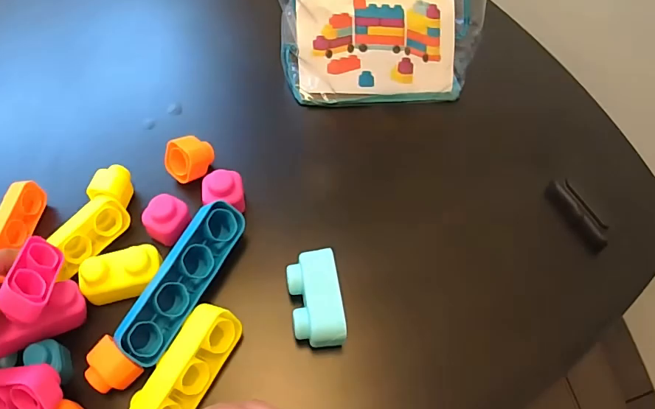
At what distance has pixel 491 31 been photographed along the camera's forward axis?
2.175 feet

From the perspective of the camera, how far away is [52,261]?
0.377m

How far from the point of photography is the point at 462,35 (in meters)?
0.596

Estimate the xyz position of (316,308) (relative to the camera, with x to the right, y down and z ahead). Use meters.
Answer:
(-0.008, 0.094, 0.406)

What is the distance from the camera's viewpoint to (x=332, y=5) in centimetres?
54.1

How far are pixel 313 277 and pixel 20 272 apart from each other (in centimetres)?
27.3

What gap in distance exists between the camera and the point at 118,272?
0.413 metres

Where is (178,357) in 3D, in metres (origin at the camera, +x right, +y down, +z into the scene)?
(-0.126, 0.133, 0.364)

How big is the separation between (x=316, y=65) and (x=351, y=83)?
0.052 metres

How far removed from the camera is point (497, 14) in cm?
70.3

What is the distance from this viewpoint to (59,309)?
0.369m

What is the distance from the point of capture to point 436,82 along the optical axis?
0.604 m

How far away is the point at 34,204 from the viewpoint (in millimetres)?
471

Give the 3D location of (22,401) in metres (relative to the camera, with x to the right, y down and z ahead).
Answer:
(-0.259, 0.173, 0.303)
